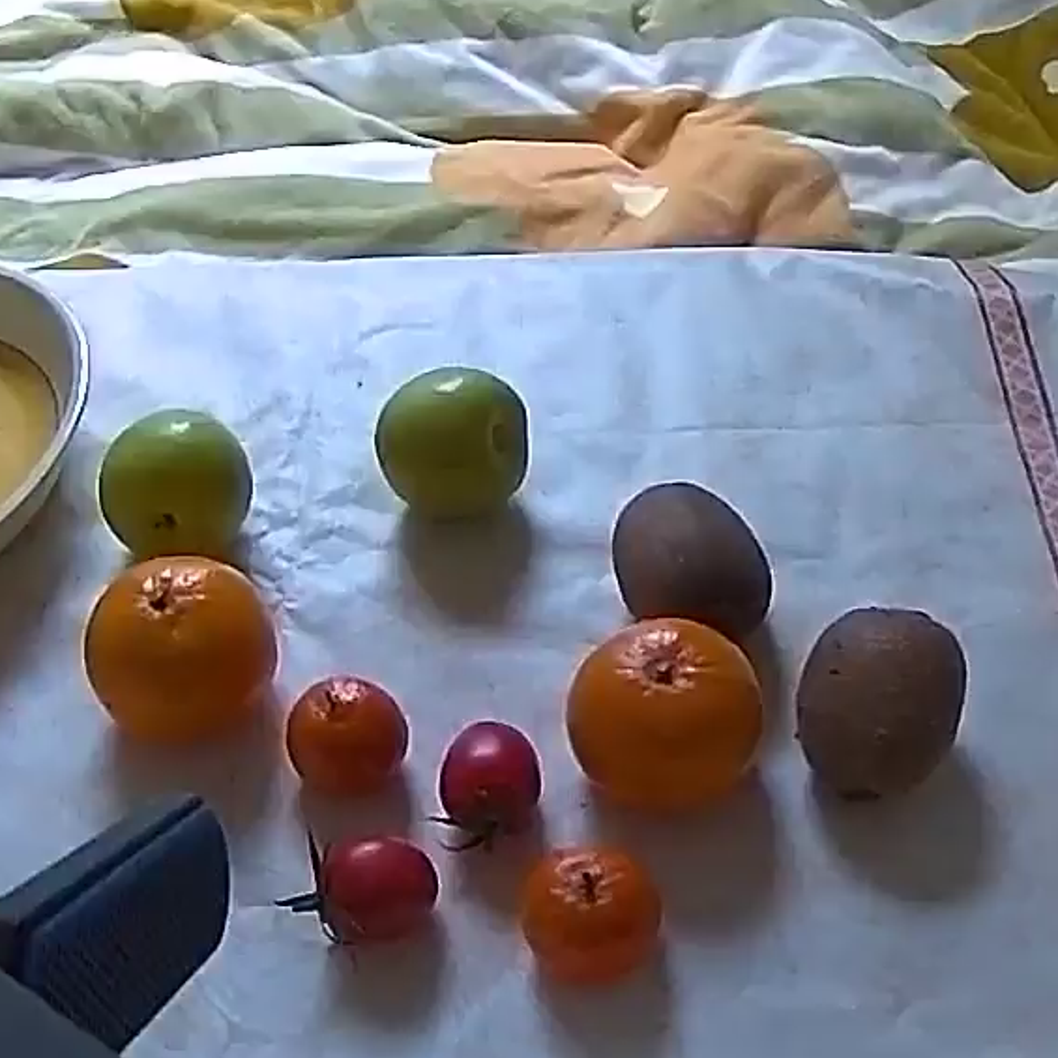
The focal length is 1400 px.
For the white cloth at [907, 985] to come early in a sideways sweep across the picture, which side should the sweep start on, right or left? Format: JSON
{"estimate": "right"}
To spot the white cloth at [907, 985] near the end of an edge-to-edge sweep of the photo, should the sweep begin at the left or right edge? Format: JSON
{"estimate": "left"}
